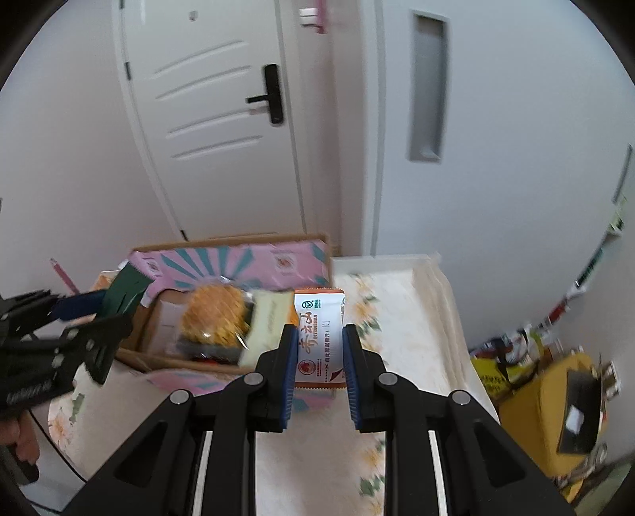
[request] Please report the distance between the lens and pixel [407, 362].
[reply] 10.7 inches.
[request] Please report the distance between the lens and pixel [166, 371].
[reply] 7.1 inches.
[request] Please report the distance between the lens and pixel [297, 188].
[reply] 44.9 inches.
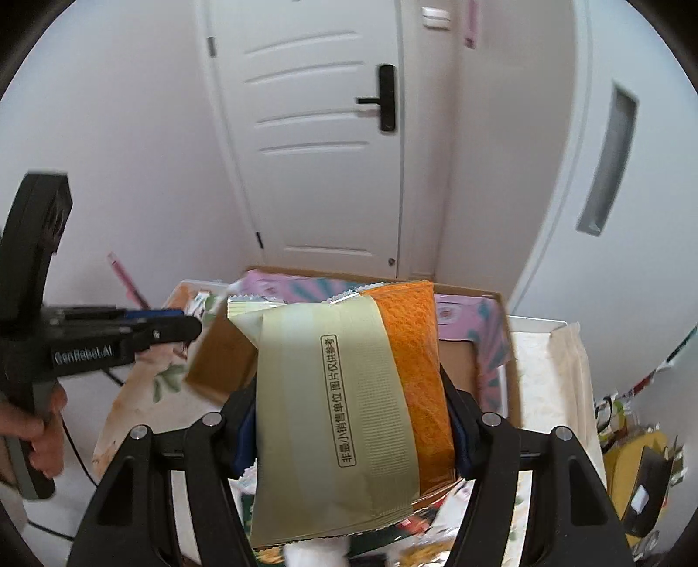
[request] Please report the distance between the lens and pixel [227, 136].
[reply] 38.0 inches.
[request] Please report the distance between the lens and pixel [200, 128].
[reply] 33.1 inches.
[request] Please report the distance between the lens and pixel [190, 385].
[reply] 8.6 inches.
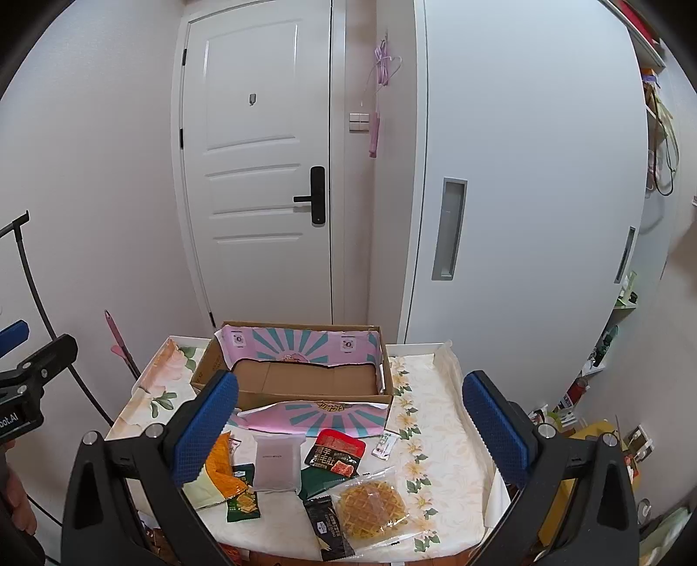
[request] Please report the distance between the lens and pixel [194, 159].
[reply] 41.1 inches.
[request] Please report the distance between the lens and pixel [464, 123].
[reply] 14.1 inches.
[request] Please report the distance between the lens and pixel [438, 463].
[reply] 13.6 inches.
